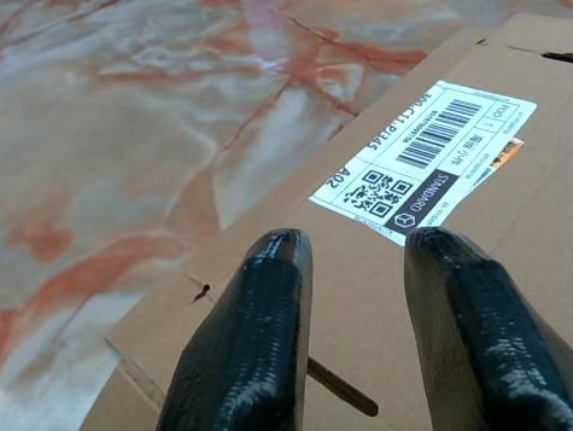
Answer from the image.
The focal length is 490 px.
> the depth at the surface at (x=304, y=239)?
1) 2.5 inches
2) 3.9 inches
2
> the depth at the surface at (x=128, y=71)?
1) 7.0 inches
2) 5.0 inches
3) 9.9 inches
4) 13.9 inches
4
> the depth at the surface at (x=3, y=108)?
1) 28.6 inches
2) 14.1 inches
2
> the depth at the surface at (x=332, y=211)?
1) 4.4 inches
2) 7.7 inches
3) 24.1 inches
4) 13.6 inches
2
